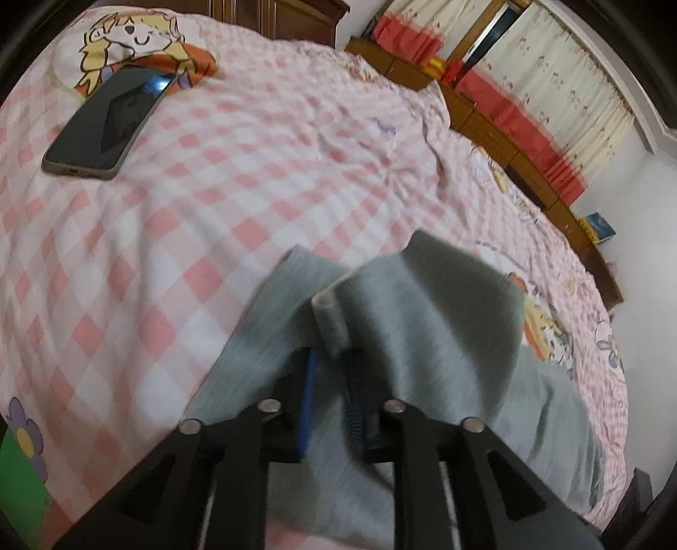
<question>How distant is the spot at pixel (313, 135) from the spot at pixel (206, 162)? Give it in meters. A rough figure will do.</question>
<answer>approximately 0.17 meters</answer>
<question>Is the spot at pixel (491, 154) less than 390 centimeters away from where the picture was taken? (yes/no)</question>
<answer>yes</answer>
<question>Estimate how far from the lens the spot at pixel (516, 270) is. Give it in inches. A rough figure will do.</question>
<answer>approximately 14 inches</answer>
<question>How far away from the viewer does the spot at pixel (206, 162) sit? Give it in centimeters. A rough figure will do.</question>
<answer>approximately 15 centimeters</answer>
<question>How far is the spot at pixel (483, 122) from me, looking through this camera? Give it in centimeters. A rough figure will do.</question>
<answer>approximately 152 centimeters</answer>
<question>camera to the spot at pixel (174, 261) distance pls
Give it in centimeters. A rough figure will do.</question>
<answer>approximately 10 centimeters</answer>
